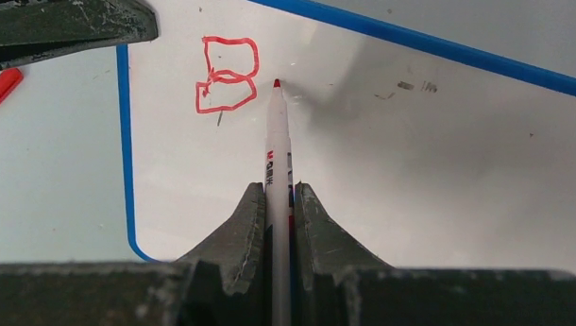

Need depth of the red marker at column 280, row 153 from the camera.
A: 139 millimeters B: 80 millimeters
A

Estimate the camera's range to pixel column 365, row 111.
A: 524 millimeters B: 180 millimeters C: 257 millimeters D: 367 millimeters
B

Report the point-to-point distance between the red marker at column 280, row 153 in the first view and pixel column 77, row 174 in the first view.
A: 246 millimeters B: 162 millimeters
A

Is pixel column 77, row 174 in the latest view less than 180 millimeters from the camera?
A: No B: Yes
A

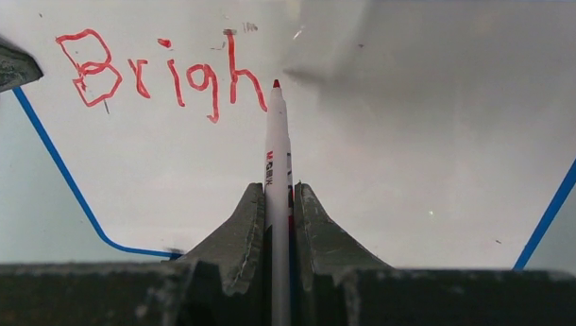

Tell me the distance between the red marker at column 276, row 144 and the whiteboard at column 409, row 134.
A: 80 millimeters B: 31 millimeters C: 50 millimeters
A

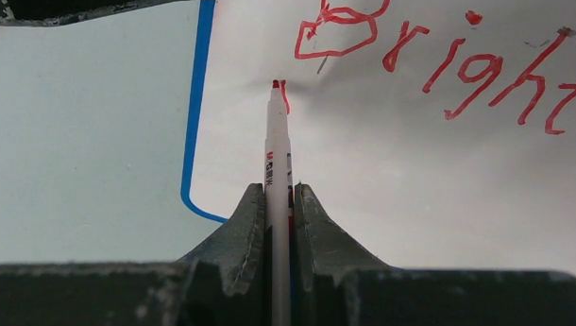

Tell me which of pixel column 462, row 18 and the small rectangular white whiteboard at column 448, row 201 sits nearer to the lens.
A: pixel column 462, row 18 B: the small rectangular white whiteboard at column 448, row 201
A

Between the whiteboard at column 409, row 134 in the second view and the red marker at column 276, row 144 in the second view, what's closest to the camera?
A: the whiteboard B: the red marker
B

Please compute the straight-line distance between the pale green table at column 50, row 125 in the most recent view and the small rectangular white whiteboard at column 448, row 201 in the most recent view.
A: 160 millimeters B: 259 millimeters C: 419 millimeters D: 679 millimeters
B

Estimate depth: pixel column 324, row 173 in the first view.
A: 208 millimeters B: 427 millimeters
A

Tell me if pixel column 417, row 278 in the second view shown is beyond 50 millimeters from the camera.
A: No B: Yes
A

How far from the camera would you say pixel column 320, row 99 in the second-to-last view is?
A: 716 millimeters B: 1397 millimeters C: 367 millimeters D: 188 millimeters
D

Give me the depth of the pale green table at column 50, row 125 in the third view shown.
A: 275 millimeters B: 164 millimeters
A

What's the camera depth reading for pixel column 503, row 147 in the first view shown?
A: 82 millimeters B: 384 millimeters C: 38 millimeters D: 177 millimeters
D

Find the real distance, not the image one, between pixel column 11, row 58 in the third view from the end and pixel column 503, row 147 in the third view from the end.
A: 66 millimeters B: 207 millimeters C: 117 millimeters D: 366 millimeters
B

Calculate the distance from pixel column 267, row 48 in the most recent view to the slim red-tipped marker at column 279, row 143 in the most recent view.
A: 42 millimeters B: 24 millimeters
A

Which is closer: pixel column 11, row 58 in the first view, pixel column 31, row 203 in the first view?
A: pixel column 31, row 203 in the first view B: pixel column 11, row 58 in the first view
B

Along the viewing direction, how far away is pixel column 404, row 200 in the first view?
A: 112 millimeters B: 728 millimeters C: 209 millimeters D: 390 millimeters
C

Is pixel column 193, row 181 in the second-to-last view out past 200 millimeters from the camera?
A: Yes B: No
A

